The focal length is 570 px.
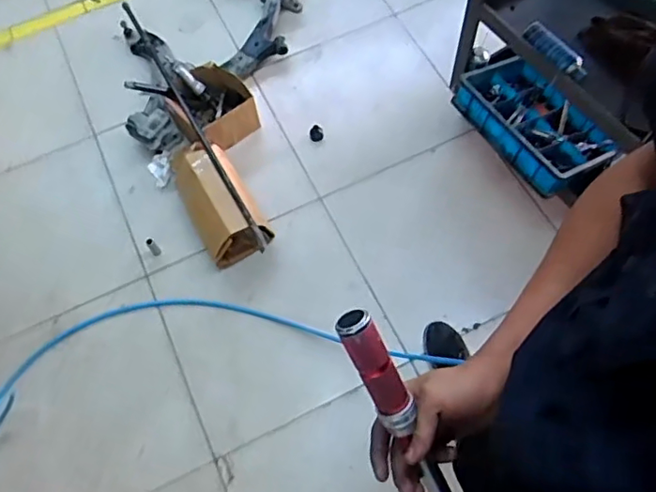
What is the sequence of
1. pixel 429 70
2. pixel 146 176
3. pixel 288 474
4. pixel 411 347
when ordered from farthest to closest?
pixel 429 70 > pixel 146 176 > pixel 411 347 > pixel 288 474

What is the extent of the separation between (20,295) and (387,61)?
1.517 meters

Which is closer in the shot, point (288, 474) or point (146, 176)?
point (288, 474)

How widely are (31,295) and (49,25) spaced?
110.9cm

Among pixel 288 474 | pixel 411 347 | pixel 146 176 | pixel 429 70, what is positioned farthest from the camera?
pixel 429 70

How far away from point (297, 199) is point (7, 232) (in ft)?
3.174

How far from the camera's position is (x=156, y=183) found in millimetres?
1876

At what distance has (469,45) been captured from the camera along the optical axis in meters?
1.708

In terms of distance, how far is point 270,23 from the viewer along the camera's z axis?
2111 mm

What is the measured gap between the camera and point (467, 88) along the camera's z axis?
1683mm

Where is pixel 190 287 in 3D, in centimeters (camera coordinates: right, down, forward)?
(-42.2, 12.8, 173.1)

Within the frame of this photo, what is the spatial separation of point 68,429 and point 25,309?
0.410 meters

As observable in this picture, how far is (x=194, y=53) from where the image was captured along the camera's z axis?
225.5cm

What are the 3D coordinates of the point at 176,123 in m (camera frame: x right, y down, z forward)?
(-0.514, -0.416, 1.924)

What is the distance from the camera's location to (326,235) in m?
1.794

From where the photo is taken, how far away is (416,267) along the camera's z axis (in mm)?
1713

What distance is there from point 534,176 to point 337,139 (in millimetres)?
678

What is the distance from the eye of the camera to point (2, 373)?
5.475 ft

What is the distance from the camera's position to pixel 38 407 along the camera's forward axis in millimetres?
1607

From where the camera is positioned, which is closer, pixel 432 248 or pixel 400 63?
pixel 432 248

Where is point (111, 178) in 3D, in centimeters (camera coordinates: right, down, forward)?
(-73.6, -22.8, 192.2)

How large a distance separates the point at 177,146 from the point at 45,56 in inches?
29.73

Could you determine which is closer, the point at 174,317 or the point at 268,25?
the point at 174,317
